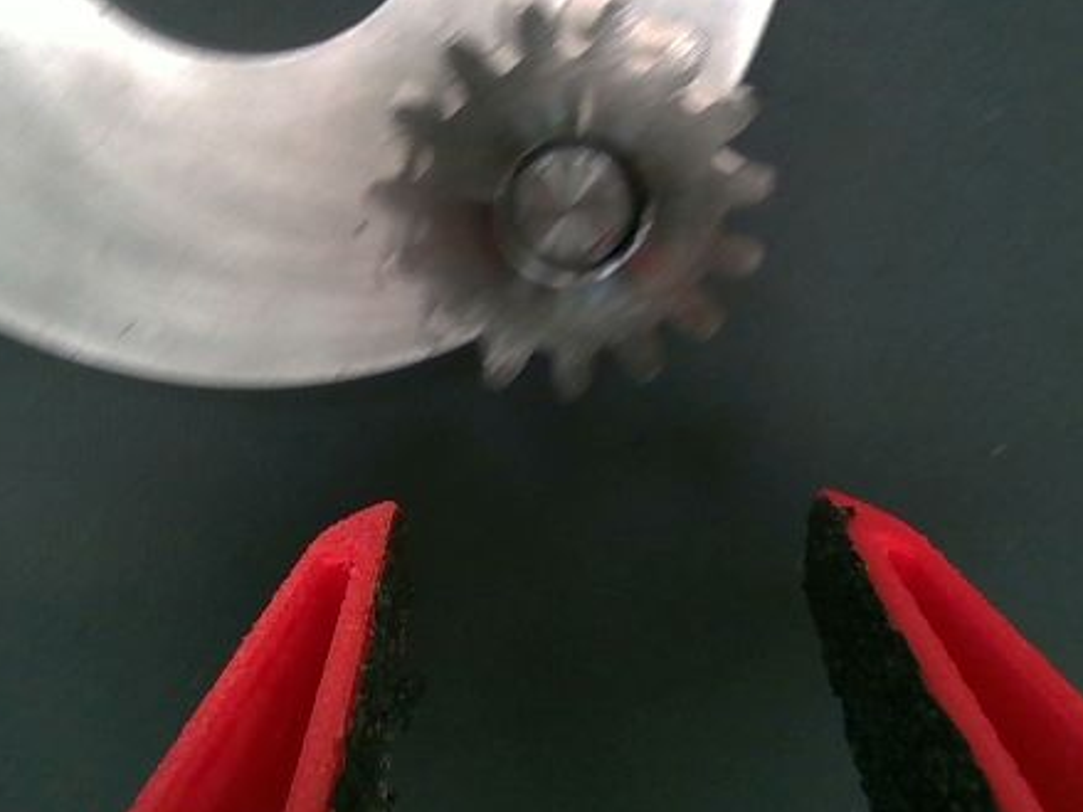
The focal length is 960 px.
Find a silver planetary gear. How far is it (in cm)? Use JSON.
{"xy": [566, 191], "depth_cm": 9.9}
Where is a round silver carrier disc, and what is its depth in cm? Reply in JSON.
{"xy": [144, 203], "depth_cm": 12.6}
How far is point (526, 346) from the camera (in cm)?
10.0
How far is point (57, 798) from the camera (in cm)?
15.4
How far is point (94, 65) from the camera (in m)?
0.121
